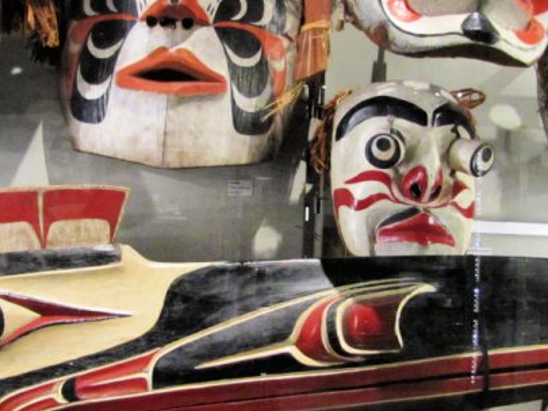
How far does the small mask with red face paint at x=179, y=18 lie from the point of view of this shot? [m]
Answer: 1.50 meters
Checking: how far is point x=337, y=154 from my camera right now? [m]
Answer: 1.52 meters
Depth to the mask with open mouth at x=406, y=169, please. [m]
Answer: 1.48 meters
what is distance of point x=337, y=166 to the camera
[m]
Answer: 1.52 meters
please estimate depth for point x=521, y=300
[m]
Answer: 1.47 meters
